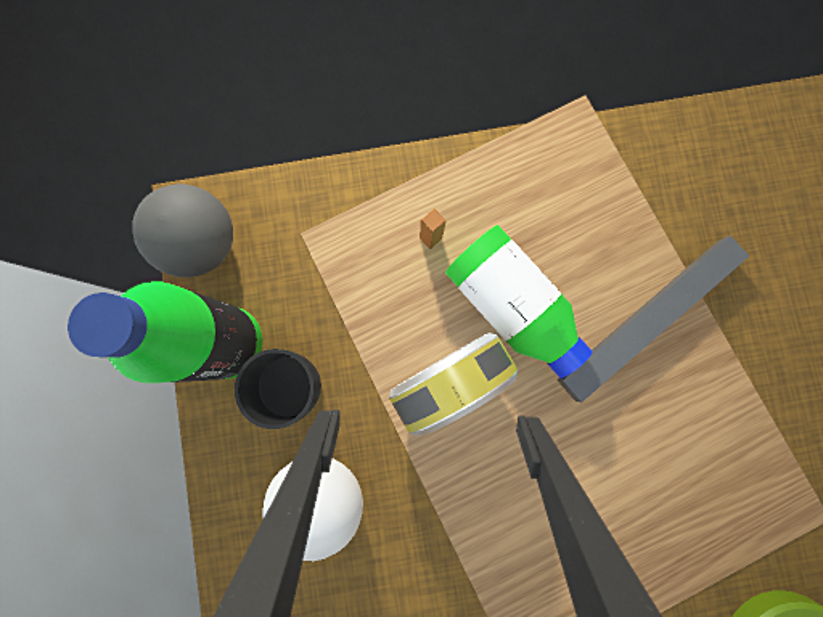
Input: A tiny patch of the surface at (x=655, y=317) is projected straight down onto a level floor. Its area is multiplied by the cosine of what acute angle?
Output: ~1°
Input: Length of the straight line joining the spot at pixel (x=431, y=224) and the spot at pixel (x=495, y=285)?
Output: ~6.1 cm
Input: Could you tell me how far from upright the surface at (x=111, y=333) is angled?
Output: ~90°
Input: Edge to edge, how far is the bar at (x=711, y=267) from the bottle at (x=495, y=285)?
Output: ~0.4 cm
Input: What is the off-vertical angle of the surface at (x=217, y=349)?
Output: ~0°
